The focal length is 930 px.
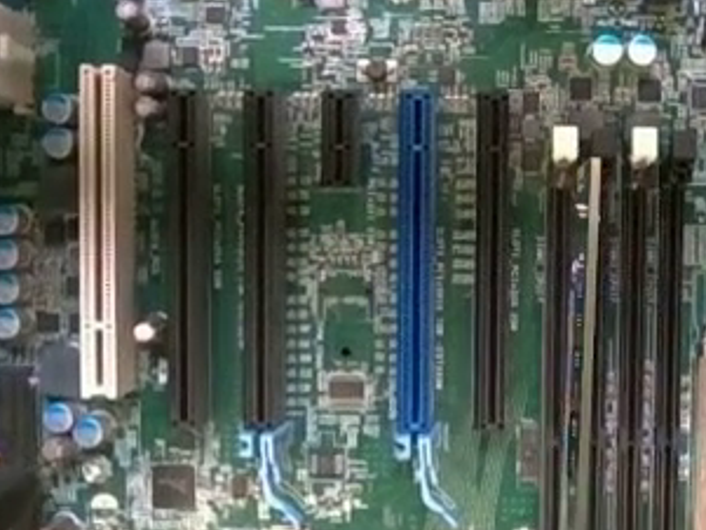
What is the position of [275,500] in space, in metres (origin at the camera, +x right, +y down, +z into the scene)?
(-0.019, 0.061, 0.242)

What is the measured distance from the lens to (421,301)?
24.7 centimetres

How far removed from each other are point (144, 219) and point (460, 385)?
9.8 centimetres

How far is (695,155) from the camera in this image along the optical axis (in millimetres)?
223

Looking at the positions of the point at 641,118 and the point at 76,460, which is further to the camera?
the point at 76,460

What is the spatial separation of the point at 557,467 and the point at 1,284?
157 mm

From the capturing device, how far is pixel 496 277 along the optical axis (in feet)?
0.818

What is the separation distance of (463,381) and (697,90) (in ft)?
0.337

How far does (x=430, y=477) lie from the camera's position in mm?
243

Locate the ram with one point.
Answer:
(589, 397)

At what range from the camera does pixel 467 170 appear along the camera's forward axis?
252 millimetres

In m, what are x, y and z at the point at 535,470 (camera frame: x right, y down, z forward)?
(0.051, 0.057, 0.251)

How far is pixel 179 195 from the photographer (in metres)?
0.253

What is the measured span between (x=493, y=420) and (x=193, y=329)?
84 millimetres

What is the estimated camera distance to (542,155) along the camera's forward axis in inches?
9.82

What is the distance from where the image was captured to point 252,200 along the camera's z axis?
253 mm
